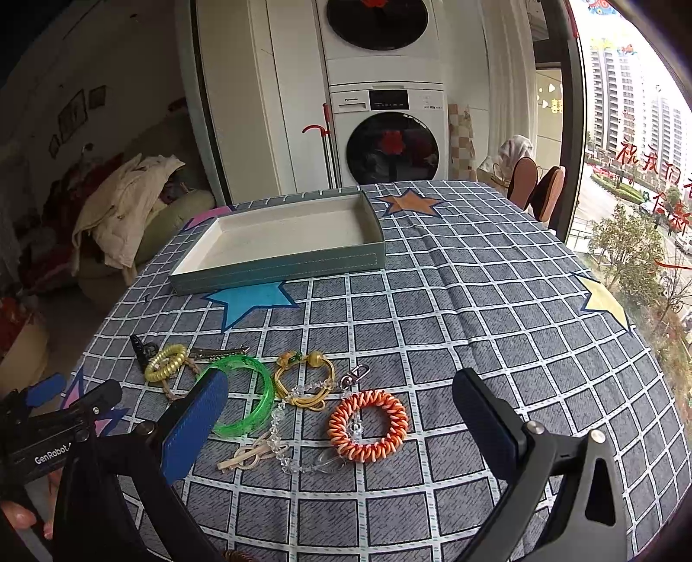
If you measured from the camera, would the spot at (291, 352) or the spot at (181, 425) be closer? the spot at (181, 425)
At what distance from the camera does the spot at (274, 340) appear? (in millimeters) about 248 millimeters
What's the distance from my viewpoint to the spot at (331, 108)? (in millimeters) about 1104 millimeters
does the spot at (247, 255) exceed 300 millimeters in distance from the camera yes
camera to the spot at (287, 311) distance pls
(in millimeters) about 278 millimeters
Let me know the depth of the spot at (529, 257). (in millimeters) about 301 millimeters
